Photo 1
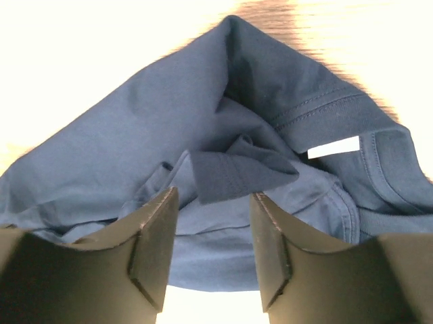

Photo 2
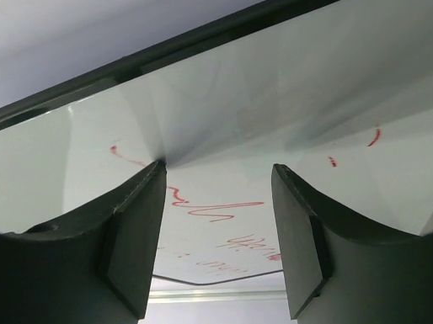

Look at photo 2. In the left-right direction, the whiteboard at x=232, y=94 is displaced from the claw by 5 millimeters to the right.
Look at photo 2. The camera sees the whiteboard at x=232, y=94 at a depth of 118 millimeters.
